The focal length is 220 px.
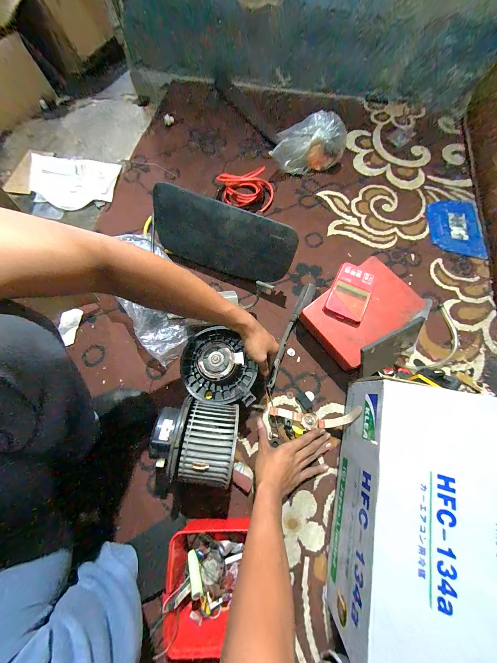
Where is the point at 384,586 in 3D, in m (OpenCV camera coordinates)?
(0.187, 0.349, 0.307)

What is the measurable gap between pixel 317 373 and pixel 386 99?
1057 mm

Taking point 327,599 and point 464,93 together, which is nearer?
point 327,599

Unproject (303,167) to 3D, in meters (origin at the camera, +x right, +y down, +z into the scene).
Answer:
(0.177, -0.526, 0.717)

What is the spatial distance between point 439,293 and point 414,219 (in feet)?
0.807

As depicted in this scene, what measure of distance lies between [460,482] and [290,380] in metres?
0.317

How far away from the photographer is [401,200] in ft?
2.332

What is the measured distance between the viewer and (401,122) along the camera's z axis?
0.821m

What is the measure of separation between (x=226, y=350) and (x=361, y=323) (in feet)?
0.996

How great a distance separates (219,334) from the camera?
0.473 meters

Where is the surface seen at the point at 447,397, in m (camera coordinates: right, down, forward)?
(0.303, 0.100, 0.341)

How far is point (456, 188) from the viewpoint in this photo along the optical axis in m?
0.714

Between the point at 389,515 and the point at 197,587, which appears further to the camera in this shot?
the point at 197,587

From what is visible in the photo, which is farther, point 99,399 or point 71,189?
point 71,189

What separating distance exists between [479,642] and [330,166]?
1.012 m

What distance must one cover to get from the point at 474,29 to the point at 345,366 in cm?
108.7

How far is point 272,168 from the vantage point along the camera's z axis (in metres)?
0.701

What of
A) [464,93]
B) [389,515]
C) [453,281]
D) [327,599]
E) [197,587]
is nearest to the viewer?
[389,515]

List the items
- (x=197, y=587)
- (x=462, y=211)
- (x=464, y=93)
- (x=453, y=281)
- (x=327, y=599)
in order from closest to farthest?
(x=197, y=587) < (x=327, y=599) < (x=453, y=281) < (x=462, y=211) < (x=464, y=93)

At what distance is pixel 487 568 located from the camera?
0.277 metres

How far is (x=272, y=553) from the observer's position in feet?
1.022

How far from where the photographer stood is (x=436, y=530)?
0.303m

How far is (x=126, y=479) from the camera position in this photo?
0.467 metres
